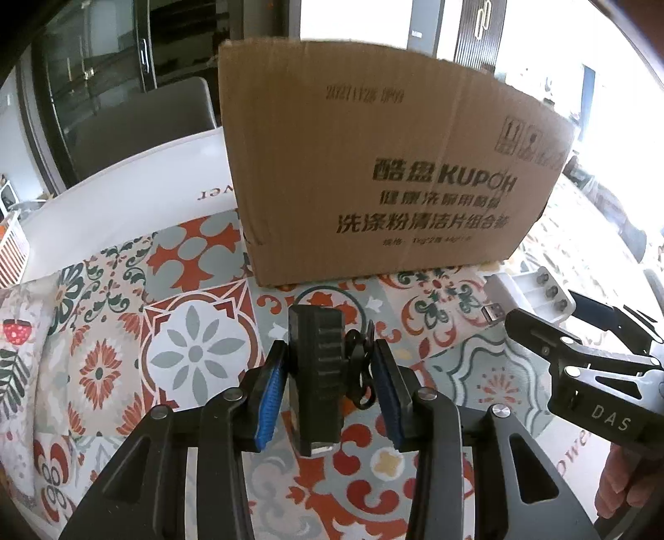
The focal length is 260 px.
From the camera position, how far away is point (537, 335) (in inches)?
3.90

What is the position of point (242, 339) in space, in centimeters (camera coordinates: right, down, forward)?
(-5.7, 3.7, 15.8)

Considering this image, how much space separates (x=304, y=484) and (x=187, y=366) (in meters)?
0.103

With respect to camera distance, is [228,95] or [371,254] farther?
[371,254]

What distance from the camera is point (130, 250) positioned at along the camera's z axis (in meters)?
0.200

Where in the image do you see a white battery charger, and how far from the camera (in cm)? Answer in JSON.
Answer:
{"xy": [535, 293], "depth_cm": 14.1}

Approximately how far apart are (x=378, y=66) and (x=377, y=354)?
0.392 feet

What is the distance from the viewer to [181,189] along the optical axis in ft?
0.860

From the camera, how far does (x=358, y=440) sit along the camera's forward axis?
12.4 centimetres

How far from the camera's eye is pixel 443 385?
0.471 feet

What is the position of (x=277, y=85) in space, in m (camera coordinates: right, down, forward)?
(-0.020, -0.074, 0.074)

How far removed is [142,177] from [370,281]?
1.208ft

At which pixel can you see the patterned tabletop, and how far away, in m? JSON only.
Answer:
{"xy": [125, 332], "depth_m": 0.150}

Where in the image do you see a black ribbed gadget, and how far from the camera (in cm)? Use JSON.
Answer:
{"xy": [318, 374], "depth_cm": 9.4}

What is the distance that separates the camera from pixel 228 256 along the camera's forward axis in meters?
0.199

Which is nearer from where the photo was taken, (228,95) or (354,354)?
(228,95)

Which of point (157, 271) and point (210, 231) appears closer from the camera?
point (157, 271)

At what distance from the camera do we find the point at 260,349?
15.5 cm

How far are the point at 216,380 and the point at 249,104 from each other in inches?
5.86

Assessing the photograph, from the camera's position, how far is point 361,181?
11.8 cm
